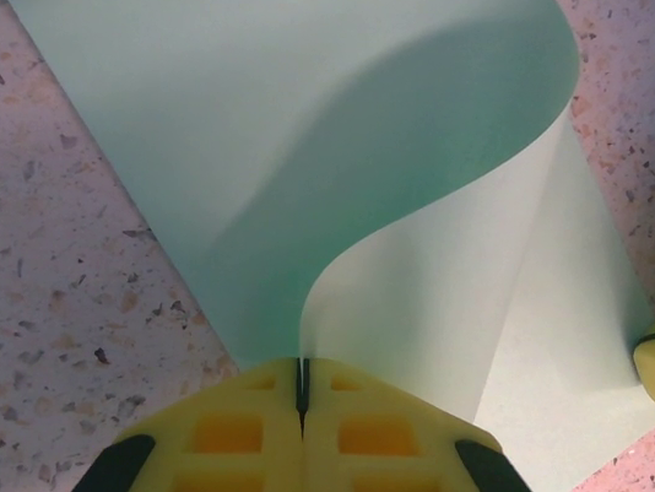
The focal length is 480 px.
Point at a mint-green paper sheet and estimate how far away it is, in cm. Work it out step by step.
Position in the image: (324, 99)
Opposite edges: (173, 260), (562, 16)
Size in the image = sqrt((562 - 173)^2 + (260 - 16)^2) = 459 px
Actual size ≈ 10.4 cm
Distance = focal length * actual size / size in the image = 480 * 10.4 / 459 = 10.9 cm
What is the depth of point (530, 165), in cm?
11.2
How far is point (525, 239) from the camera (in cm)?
11.4
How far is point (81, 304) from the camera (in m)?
0.094
